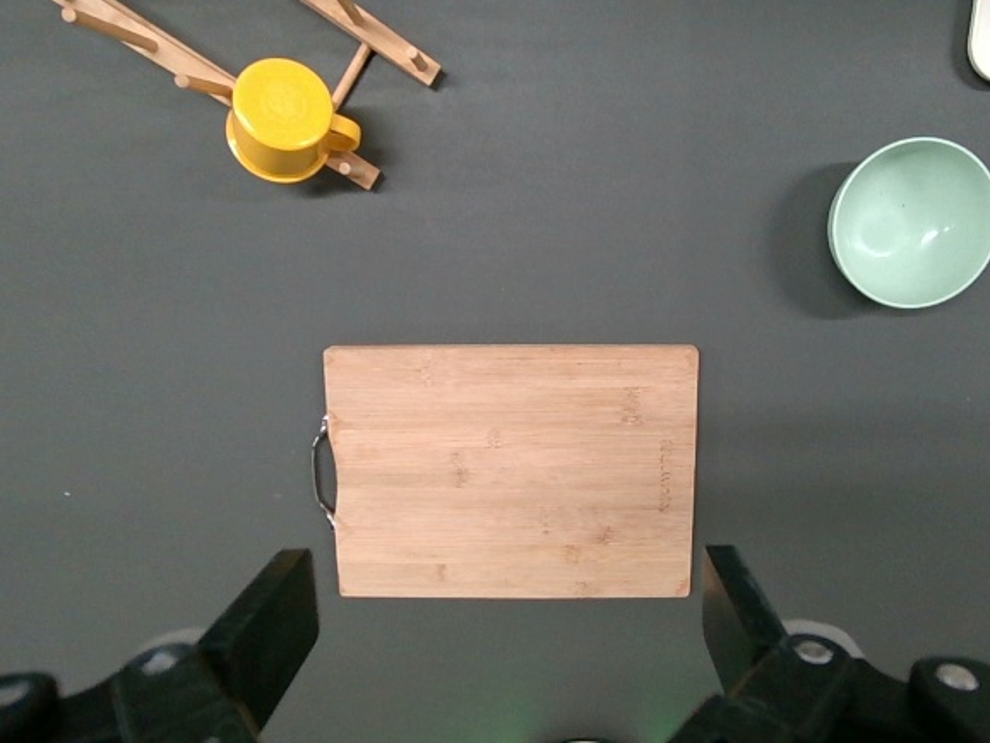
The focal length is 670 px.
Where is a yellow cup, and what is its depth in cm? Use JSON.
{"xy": [283, 127], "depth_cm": 46.6}
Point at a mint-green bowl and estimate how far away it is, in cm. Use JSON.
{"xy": [915, 216], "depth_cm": 56.6}
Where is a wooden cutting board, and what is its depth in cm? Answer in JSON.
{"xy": [504, 469], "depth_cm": 60.6}
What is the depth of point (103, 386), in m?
0.607
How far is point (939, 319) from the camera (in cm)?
59.1
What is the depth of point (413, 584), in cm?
62.8
